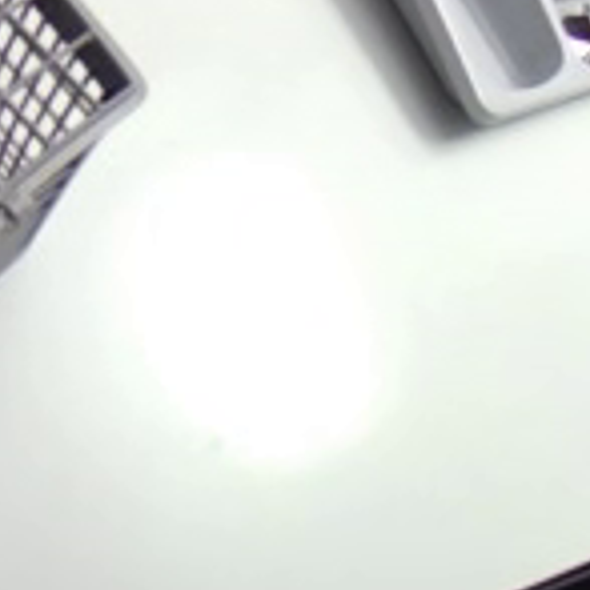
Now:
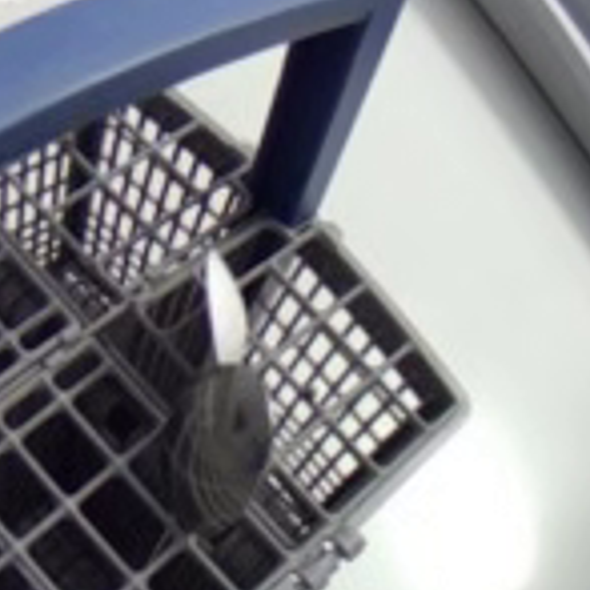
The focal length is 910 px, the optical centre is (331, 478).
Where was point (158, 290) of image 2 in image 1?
out of view
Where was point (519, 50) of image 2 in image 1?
out of view
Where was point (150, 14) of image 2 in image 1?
out of view
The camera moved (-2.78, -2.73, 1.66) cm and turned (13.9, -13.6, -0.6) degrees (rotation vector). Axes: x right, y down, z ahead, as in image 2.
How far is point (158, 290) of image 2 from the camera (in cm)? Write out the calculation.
Same point in image 1: out of view, so can't triangulate
Depth by eye ≈ 20.7 cm
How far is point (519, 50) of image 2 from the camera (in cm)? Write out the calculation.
Same point in image 1: out of view, so can't triangulate
Depth by eye ≈ 45.0 cm
